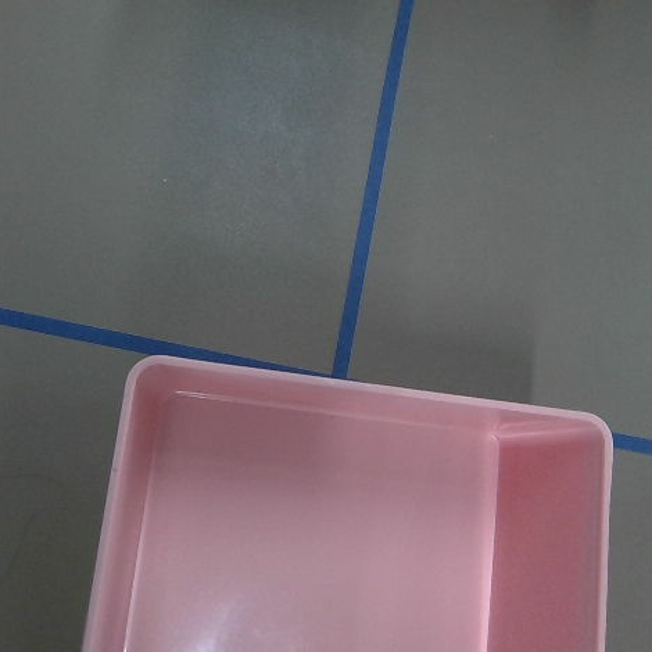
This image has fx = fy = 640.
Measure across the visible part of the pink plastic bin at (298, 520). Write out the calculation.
Actual size: about 24.6 cm
Edges: (106, 510), (606, 531)
Size in the image = sqrt((606 - 106)^2 + (531 - 510)^2) = 500 px
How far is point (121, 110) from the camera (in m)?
0.43
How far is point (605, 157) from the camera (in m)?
0.47
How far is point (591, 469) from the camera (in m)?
0.34
